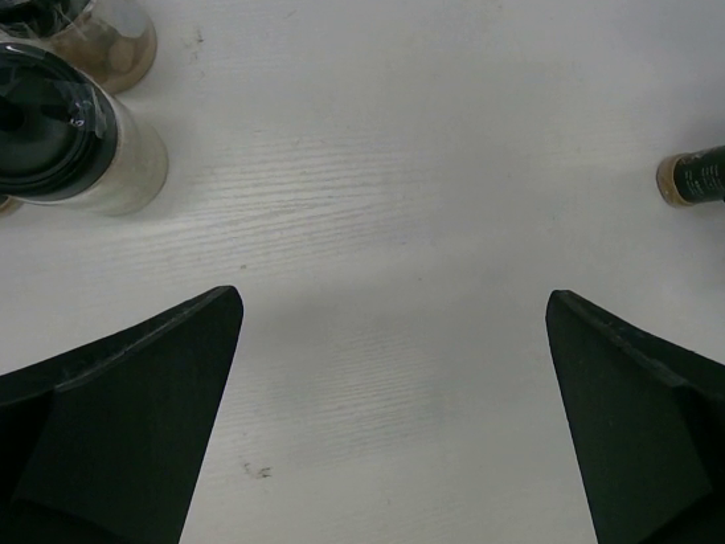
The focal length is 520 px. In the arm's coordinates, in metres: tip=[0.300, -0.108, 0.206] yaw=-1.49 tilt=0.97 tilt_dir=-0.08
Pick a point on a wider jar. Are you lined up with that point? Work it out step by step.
Wider jar: at (72, 148)
Spot straight below the gripper: (338, 285)
Offset right in the picture ≈ -0.118 m
Offset up in the picture ≈ 0.057 m
Picture right, in the arm's axes = (cos(yaw), sin(yaw)) = (cos(-1.49), sin(-1.49)) = (0.081, -0.997)
Picture up, in the arm's axes = (-sin(yaw), cos(yaw)) = (0.997, 0.081)
Move = offset right × picture right + offset up × picture up = -0.118 × (0.081, -0.997) + 0.057 × (0.997, 0.081) = (0.047, 0.122) m
Goal = tip + move = (0.300, -0.108) + (0.047, 0.122) = (0.347, 0.014) m
Length of the move = √(0.047² + 0.122²) = 0.131 m
Lined up (within 0.02 m)? 0.131 ≥ 0.02, so no
